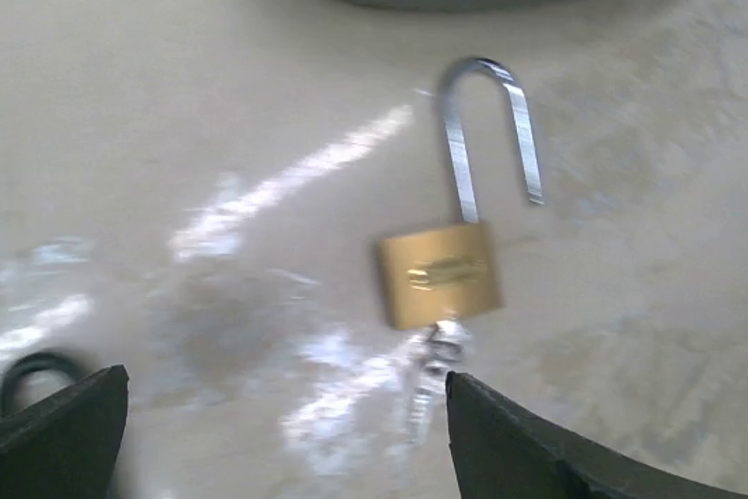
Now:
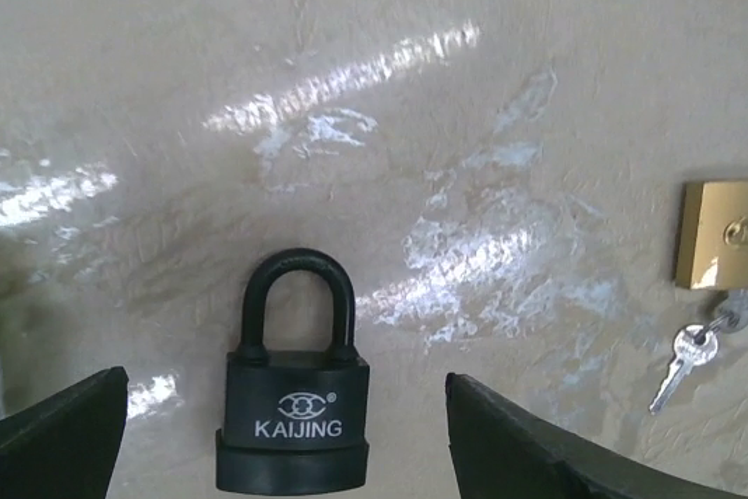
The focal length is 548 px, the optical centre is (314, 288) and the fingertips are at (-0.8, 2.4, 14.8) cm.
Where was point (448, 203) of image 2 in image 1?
[170, 295]
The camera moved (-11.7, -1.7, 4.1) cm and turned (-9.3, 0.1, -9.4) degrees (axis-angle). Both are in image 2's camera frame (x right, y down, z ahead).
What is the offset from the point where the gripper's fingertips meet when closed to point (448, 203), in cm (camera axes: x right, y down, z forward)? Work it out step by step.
In image 1: (170, 295)
Lens distortion: small
With the camera's turn undone = (170, 295) rotated by (9.3, -0.1, 9.4) degrees = (175, 182)
Shift in x = 175 - 448 = -273 px
Pixels from centre = 175 - 314 = -139 px
Depth = (focal length * move right - pixels from centre * move ahead) / shift = (548 * (-11.7) - (-139) * 4.1) / (-273) = (-6411.6 - (-569.9)) / (-273) = -5841.7 / (-273) = 21.4 cm
Right of the camera = (x - centre x) * depth / focal length = (448 - 314) * 21.4 / 548 = 5.2 cm
Down from the camera = (y - centre y) * depth / focal length = (203 - 288) * 21.4 / 548 = -3.3 cm
Offset = (right, down, depth) - fingertips = (5.2, -3.3, 21.4) - (-0.8, 2.4, 14.8) = (6.0, -5.7, 6.6) cm
Is that point where the fingertips would close? no
